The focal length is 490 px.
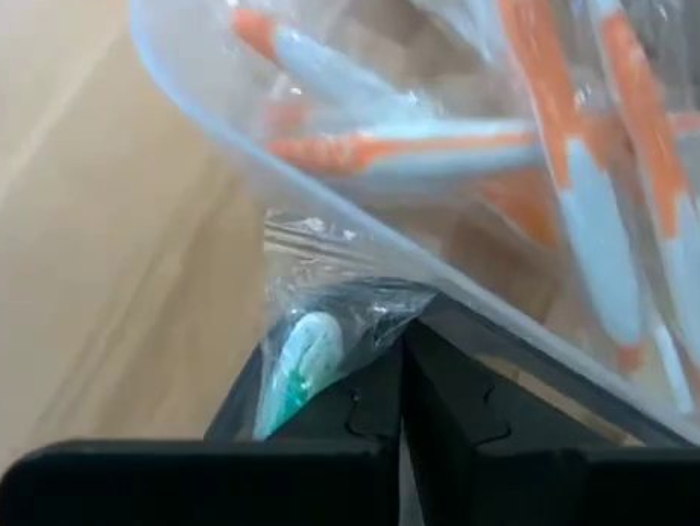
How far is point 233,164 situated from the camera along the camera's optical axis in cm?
17.1

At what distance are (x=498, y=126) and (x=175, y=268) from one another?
0.361 ft

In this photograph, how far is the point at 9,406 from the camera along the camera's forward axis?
0.501 feet

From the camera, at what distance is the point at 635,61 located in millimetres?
127

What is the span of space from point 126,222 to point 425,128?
103 millimetres

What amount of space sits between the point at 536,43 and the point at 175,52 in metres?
0.12

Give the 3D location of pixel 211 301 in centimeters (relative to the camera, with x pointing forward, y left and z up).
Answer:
(16.4, 4.6, -1.3)

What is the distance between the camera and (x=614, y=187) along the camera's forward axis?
134 mm

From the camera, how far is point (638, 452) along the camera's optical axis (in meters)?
0.04

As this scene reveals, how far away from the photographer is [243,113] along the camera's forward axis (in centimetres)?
17.0

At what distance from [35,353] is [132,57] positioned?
0.344ft

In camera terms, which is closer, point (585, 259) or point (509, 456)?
point (509, 456)

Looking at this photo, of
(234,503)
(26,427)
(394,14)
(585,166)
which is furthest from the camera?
(394,14)

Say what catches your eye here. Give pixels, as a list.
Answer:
- wrapped green toothbrush (301, 362)

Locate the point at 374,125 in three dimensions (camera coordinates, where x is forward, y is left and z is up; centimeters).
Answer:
(13.1, -0.6, 3.7)

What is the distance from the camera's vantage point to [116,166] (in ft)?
0.54

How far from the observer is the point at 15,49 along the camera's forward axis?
16.7cm

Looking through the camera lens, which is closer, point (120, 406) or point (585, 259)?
point (585, 259)
